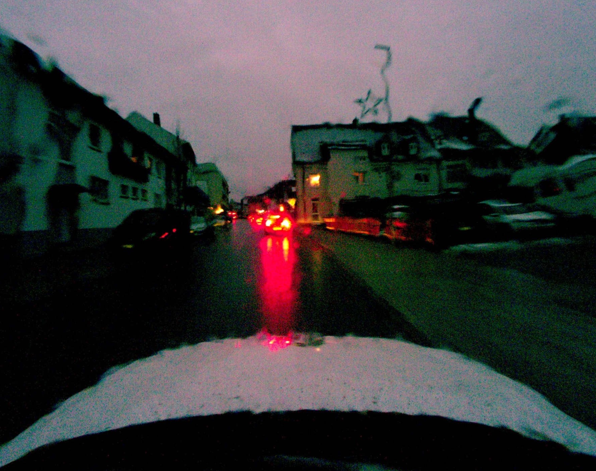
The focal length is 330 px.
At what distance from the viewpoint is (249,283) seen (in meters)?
7.21

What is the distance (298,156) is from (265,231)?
1474cm

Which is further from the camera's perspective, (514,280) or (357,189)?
(357,189)

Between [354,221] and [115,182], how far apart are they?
47.9 feet

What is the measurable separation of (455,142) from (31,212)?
39.1 meters

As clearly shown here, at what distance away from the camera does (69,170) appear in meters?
14.9

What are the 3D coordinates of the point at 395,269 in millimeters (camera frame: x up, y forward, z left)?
(-811, 8014, -2365)

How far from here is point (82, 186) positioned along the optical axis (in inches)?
619

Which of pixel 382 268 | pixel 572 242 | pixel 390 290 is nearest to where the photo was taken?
pixel 390 290

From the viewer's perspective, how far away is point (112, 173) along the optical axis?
19.0 m

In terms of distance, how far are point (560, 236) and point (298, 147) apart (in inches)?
1100

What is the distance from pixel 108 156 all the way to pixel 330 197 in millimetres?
21494

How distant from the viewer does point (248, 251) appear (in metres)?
13.0

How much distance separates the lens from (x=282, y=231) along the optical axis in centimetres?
2323

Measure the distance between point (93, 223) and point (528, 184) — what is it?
21798 millimetres

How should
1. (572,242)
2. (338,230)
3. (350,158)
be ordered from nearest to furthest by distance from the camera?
(572,242)
(338,230)
(350,158)

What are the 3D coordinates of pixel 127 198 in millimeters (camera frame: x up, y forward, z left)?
(2419, 21154, 11110)

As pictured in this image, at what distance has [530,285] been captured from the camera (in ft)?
19.4

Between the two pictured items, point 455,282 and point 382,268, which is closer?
point 455,282

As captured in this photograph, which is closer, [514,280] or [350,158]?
[514,280]

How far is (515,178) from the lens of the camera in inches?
644

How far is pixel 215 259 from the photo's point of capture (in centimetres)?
1077

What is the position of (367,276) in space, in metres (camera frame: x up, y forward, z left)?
(-0.90, 7.40, -1.57)
